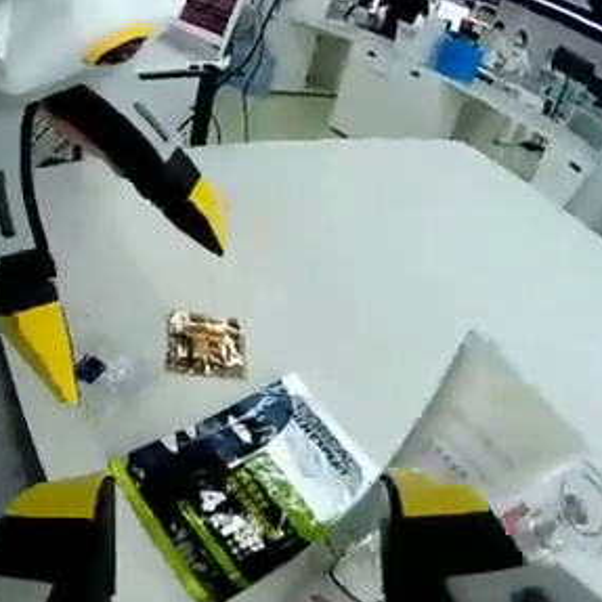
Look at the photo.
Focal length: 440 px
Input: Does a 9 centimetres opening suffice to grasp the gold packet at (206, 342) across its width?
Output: yes
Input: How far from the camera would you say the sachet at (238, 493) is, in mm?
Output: roughly 258 millimetres
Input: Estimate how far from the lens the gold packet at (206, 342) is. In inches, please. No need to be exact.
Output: roughly 14 inches
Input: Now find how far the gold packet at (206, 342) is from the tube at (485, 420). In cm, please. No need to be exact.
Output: roughly 26 centimetres
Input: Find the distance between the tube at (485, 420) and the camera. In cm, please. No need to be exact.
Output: roughly 13 centimetres
